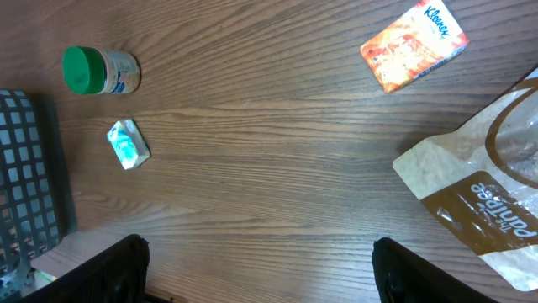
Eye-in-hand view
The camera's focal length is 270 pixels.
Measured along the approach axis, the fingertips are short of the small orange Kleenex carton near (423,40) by 0.18 metres.
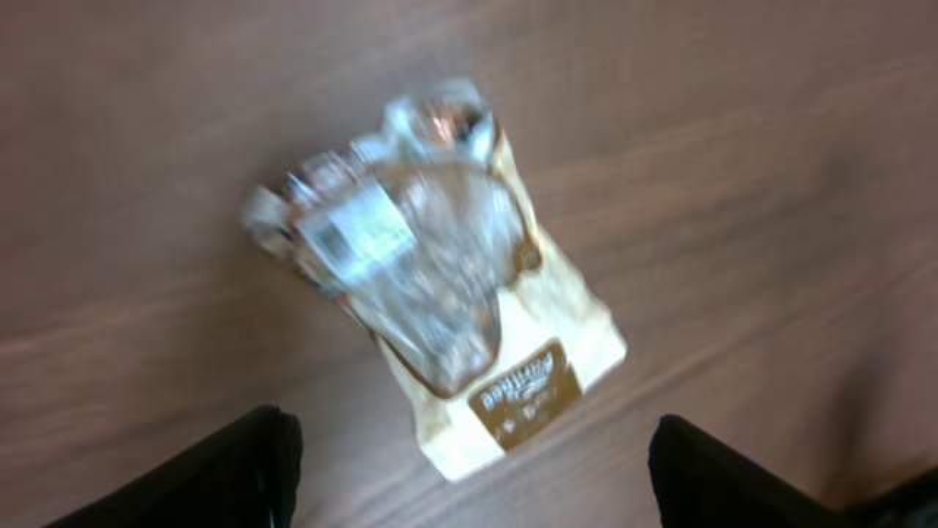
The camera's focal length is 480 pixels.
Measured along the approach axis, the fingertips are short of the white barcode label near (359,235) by 0.17 metres.
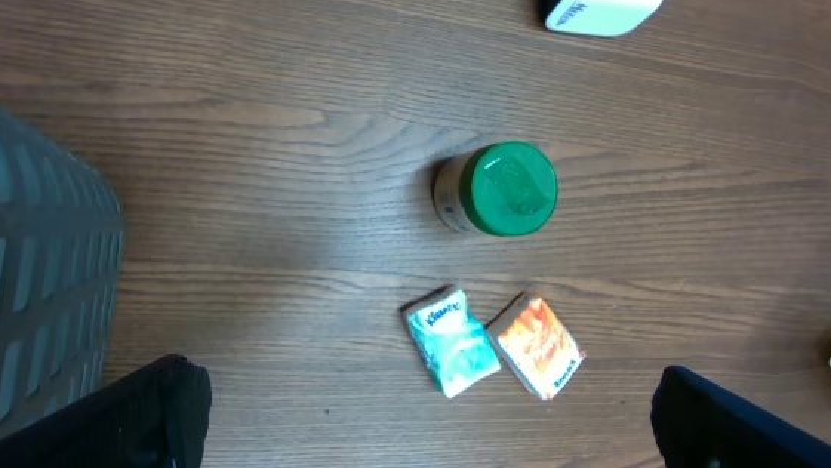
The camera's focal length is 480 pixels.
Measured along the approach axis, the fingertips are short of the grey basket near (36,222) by 0.08 metres.
